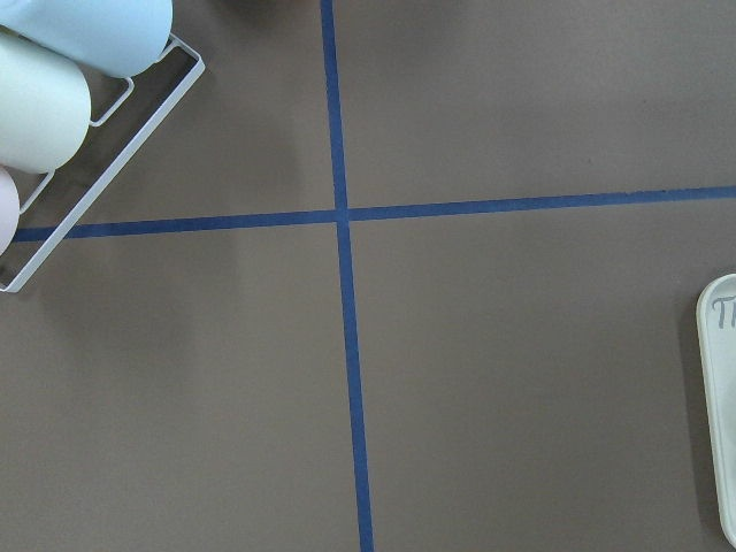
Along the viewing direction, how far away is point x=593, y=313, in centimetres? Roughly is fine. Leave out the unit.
42

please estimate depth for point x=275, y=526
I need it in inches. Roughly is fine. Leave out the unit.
15

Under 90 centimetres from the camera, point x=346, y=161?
Yep

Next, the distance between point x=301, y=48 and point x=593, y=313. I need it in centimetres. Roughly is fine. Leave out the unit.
31

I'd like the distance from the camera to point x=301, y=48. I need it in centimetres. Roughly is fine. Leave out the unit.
43

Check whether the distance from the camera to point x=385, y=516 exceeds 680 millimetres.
Nope

